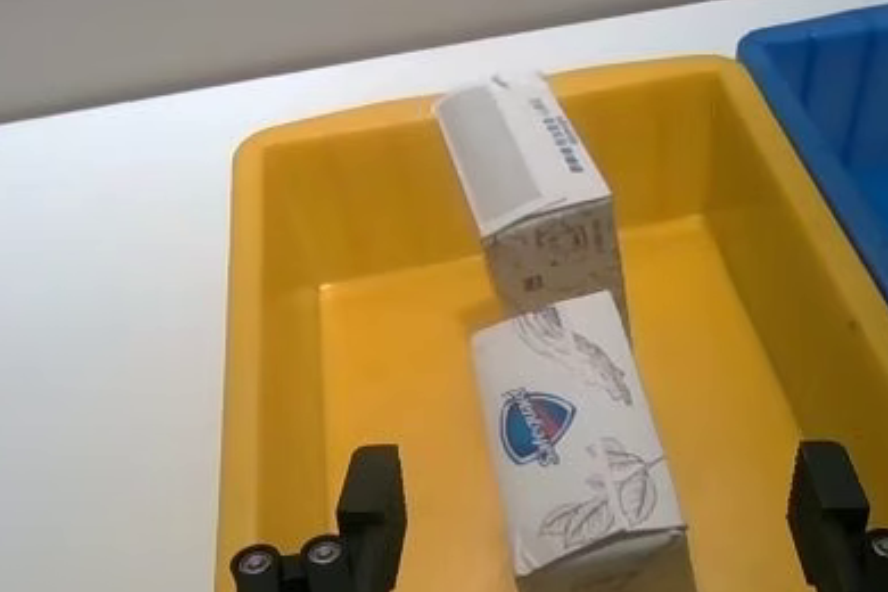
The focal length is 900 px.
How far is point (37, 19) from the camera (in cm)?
37.6
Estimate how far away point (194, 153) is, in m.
0.402
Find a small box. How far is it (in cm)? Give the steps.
Pixel: (595, 520)
Opposite edges: (504, 503), (667, 471)
Span in the image = √((667 - 504)² + (503 - 471)²) = 166 px
Actual span ≈ 3.3 cm
Distance from the camera = focal length · actual span / span in the image = 900 · 3.3 / 166 = 17.9 cm
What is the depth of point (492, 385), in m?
0.197
